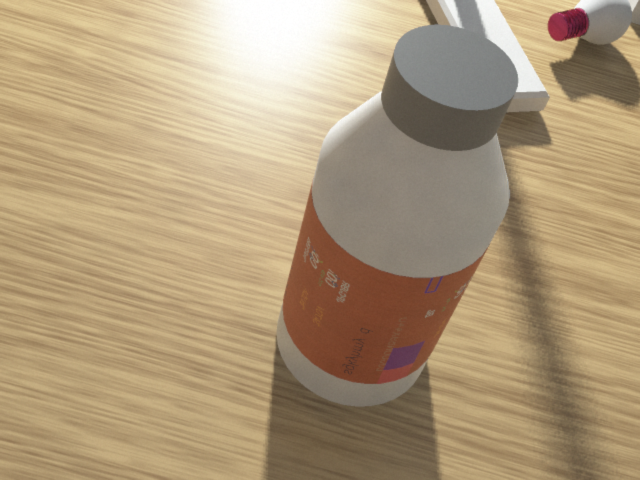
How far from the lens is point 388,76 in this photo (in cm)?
19.9

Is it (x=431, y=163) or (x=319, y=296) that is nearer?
(x=431, y=163)

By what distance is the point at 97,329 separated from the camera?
0.274 metres

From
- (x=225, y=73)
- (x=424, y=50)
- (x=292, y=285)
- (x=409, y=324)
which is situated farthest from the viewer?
(x=225, y=73)

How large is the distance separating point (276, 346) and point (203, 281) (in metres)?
0.035

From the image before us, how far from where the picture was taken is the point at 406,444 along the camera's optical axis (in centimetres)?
26.8

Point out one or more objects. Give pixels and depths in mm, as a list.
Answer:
- bulb (592, 21): 403 mm

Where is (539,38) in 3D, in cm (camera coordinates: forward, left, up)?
(41.9, -10.8, 9.9)

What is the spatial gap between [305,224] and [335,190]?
0.027 m

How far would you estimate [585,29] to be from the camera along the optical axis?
0.404 metres

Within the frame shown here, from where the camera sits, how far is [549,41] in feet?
1.373

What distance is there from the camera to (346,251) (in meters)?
0.220

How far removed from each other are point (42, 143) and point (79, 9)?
8.3 centimetres

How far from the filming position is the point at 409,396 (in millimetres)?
279

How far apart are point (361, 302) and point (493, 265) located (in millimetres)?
106

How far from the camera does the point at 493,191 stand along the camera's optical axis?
0.699 feet

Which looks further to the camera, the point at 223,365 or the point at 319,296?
the point at 223,365

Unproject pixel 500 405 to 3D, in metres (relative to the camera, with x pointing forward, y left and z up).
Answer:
(0.283, -0.060, -0.055)
